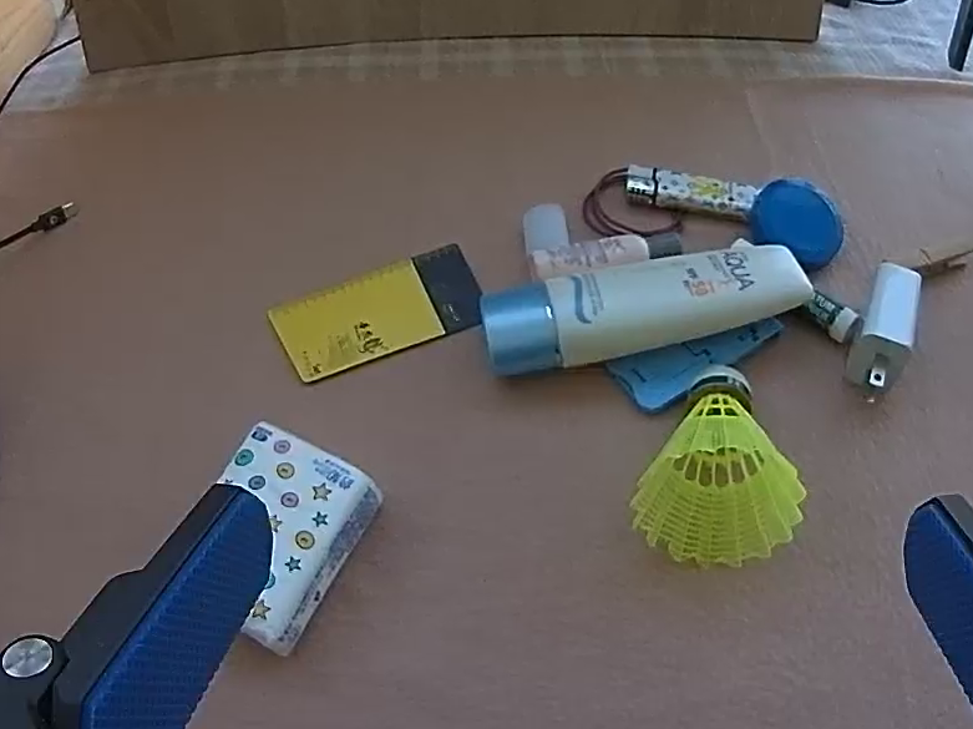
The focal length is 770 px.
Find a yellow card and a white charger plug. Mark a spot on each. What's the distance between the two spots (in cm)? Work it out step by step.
Yellow card: pixel (359, 315), depth ≈ 34.3 cm
White charger plug: pixel (885, 319), depth ≈ 31.2 cm
Offset across the image ≈ 23.3 cm
Depth offset = 34.3 - 31.2 = 3.1 cm
Total distance = sqrt(offset across the image^2 + depth offset^2) = sqrt(23.3^2 + 3.1^2) = 23.5 cm
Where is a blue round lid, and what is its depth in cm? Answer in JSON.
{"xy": [794, 221], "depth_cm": 37.3}
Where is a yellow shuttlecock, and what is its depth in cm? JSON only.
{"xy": [716, 487], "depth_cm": 25.1}
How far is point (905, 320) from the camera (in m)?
0.312
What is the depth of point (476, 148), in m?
0.428
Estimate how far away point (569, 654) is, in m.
0.248
